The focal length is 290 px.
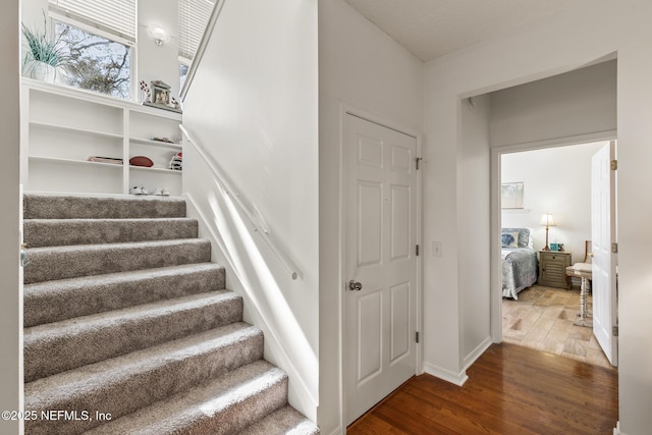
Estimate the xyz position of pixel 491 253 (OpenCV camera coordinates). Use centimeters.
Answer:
(187, 40, 329)

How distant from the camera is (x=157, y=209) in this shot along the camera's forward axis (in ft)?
9.18

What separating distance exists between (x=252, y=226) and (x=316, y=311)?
2.71 ft

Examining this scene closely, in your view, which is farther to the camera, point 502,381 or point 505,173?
point 505,173

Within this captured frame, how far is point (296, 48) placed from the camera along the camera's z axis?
1841 mm

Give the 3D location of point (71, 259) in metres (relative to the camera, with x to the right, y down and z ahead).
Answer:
(-1.70, 0.28, 1.94)

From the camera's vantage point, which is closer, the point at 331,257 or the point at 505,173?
the point at 331,257

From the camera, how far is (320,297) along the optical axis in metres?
1.73

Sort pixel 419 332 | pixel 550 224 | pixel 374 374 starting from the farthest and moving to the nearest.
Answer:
1. pixel 550 224
2. pixel 419 332
3. pixel 374 374

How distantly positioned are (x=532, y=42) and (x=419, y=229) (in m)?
1.64

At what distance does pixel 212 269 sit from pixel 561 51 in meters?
3.06

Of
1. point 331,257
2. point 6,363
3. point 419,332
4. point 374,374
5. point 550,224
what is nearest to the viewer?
point 6,363

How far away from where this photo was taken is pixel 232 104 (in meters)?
2.44

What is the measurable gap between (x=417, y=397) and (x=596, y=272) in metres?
2.67

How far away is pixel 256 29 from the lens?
7.18 ft

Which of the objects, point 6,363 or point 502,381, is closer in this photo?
point 6,363

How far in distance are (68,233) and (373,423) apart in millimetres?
2565

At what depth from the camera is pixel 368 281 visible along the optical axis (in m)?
2.12

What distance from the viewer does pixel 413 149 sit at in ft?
8.48

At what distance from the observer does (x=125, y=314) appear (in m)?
1.78

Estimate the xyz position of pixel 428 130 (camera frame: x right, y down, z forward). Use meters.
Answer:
(0.95, -0.80, 2.69)

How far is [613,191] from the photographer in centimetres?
268

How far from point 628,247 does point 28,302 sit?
3.45 m
